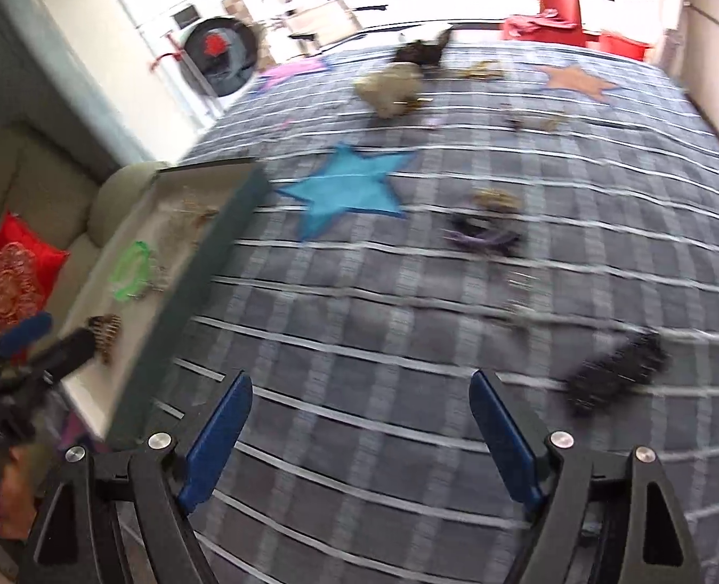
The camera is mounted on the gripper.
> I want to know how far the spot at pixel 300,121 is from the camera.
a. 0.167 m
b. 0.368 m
b
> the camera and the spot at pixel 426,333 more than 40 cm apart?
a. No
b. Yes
a
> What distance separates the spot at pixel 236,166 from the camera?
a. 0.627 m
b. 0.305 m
b
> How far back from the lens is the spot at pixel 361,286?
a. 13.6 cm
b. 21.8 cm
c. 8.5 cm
b
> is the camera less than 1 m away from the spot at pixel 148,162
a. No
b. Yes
b
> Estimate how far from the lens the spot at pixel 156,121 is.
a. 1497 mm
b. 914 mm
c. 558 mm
b
